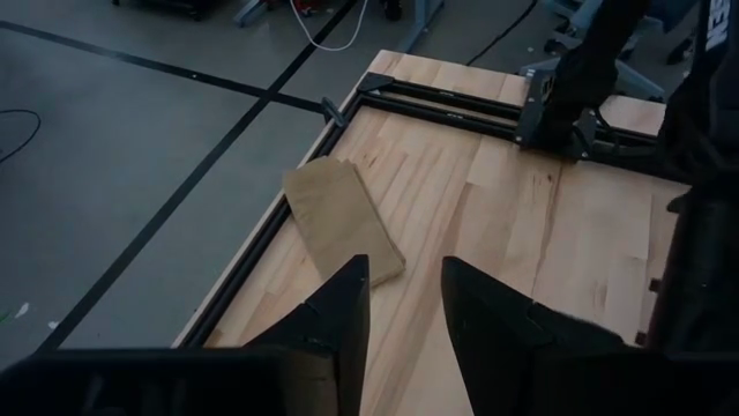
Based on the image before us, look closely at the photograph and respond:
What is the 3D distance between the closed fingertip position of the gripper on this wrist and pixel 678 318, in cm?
23.3

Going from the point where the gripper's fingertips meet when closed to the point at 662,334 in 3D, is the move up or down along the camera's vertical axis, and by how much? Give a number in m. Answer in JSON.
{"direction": "down", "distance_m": 0.062}

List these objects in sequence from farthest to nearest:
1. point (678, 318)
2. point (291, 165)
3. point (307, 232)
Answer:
point (291, 165), point (307, 232), point (678, 318)

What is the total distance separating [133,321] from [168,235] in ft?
1.298

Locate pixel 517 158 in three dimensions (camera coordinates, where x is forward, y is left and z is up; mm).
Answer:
(668, -261, 95)

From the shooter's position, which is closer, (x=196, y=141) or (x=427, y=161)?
(x=427, y=161)

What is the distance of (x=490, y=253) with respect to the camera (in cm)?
56.0

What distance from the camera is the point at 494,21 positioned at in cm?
253.5

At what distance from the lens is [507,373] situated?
0.067m

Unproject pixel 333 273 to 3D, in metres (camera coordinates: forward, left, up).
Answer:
(0.548, 0.057, -0.090)

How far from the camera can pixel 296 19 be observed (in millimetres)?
2682

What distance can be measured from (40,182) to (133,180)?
50.0 centimetres

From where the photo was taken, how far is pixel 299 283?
0.548 meters

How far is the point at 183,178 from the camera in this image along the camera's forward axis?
186.2 cm

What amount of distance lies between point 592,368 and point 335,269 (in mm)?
516

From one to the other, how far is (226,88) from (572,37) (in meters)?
2.055

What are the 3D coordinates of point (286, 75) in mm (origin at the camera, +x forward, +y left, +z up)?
(2306, 527, 842)

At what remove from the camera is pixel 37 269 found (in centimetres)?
161.3

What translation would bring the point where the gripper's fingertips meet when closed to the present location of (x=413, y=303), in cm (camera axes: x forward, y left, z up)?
(40.9, -4.8, -10.8)

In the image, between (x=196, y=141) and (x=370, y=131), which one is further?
(x=196, y=141)

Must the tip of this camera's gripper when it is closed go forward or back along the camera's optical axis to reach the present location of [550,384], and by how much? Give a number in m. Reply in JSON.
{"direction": "back", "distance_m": 0.056}

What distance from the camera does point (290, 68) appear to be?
92.32 inches

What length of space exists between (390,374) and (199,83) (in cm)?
235.2

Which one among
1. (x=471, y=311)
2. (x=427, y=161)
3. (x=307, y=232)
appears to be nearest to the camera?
(x=471, y=311)

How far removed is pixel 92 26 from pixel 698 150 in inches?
145.71

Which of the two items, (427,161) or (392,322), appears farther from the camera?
(427,161)

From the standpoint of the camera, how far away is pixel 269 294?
543 mm
